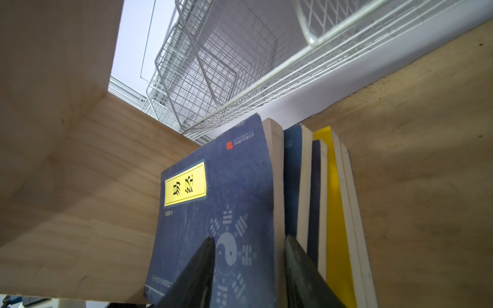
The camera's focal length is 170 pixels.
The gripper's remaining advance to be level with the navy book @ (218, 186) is 4.2 cm.
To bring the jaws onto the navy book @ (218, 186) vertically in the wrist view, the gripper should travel 0.5 cm up.
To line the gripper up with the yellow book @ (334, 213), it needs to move 5.4 cm right.
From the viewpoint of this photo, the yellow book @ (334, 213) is 10.8 cm away.
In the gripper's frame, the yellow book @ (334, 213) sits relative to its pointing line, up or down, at 0.5 cm up.
